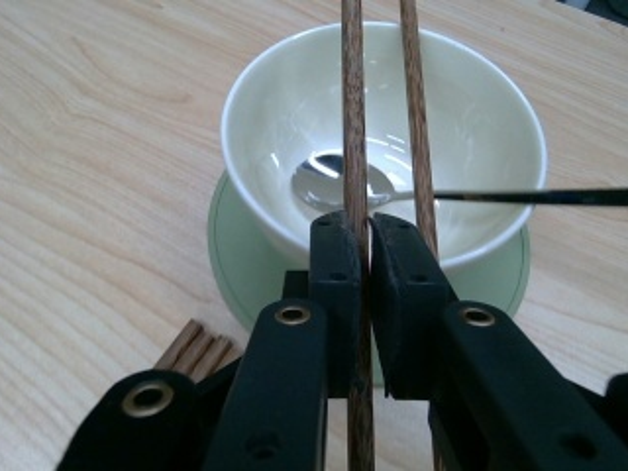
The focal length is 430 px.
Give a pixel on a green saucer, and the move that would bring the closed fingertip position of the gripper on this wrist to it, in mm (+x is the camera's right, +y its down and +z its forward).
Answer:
(244, 260), offset (-44, 5, 90)

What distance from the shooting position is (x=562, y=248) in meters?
0.215

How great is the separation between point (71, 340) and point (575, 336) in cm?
22.5

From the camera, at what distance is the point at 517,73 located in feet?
0.915

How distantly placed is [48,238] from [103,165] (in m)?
0.048

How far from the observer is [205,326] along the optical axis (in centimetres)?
19.0

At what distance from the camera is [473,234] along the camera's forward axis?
170 mm

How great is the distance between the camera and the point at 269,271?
0.199 meters

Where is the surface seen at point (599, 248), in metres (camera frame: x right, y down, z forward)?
(0.148, 0.007, 0.215)

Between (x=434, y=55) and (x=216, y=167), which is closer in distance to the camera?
(x=434, y=55)

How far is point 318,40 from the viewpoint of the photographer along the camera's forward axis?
0.187 metres

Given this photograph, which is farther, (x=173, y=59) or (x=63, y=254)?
(x=173, y=59)

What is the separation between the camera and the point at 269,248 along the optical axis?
20.5 cm

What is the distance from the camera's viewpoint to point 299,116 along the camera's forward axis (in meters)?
0.204

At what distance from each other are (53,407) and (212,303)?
73 mm

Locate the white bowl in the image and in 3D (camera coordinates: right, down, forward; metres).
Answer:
[303,108], at (-0.005, -0.060, 0.204)

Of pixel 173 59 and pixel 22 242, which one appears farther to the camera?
pixel 173 59

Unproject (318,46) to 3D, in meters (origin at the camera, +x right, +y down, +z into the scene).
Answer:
(0.002, -0.084, 0.188)

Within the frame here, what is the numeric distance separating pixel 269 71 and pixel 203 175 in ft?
0.245

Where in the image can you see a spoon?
(336,185)
